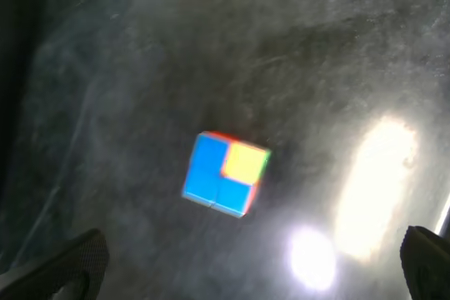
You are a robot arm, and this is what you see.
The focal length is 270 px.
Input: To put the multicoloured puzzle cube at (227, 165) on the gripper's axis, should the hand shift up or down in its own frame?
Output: down
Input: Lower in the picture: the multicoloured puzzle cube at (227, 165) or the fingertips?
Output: the fingertips
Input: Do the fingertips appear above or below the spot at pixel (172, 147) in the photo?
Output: below
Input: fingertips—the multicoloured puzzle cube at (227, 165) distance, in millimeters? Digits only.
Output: 112
